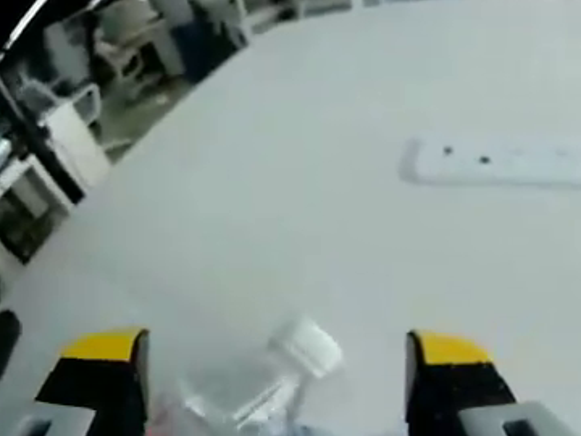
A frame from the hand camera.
[INFO] the white power strip seen at (x=562, y=163) to the table seen at (x=384, y=97) dist (centimeters): 21.0
[INFO] the white power strip seen at (x=562, y=163) distance to camera (centimeters): 20.2
[INFO] more distant: the surface at (x=270, y=100) or the table seen at (x=384, y=97): surface at (x=270, y=100)
[INFO] camera-to-surface at (x=502, y=183) distance (centimeters): 21.7
[INFO] depth reading for the surface at (x=250, y=264) (centimeters): 25.2
[INFO] which nearer the surface at (x=528, y=142) or the surface at (x=363, y=150): surface at (x=528, y=142)
[INFO] the surface at (x=175, y=91)/the surface at (x=512, y=136) closer to camera: surface at (x=512, y=136)
